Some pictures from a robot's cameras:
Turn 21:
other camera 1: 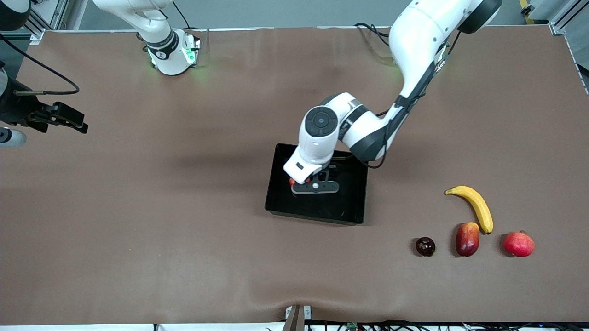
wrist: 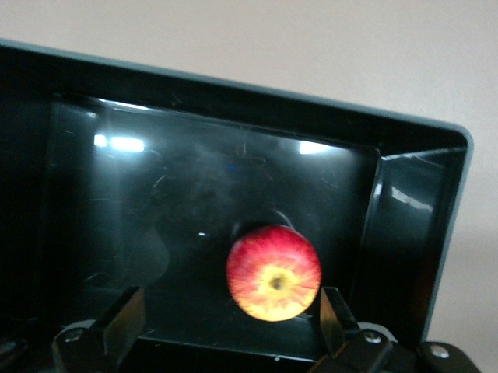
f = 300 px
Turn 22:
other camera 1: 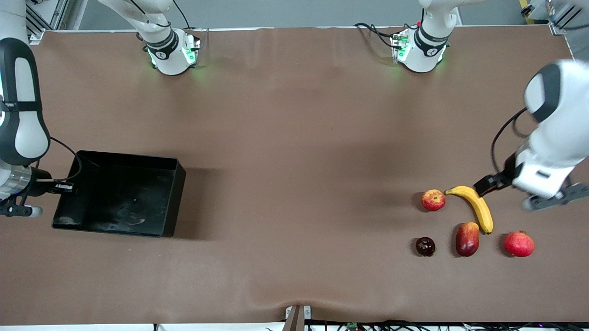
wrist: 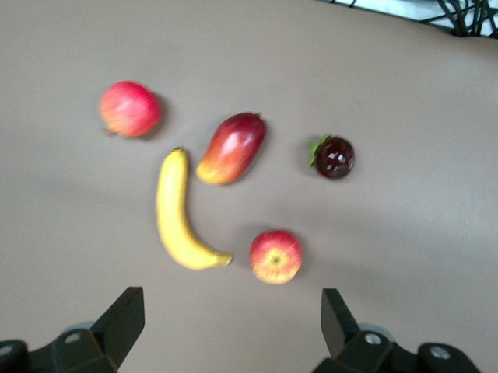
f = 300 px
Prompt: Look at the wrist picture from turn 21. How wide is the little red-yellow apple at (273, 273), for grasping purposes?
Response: I'd say 7.2 cm.

